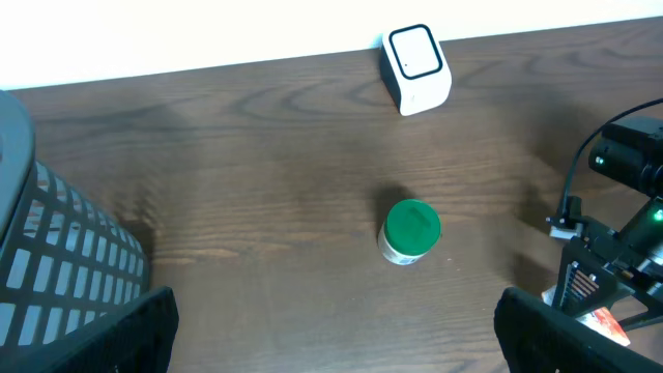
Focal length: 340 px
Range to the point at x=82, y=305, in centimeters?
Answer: About 29.7 centimeters.
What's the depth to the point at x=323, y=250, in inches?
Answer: About 18.9 inches.
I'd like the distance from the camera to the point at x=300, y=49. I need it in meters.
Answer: About 0.613 meters.
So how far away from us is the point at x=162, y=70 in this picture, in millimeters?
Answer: About 608 millimeters.
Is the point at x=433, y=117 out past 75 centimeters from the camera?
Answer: No.
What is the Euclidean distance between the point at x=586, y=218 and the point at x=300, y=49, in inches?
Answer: About 20.0 inches.
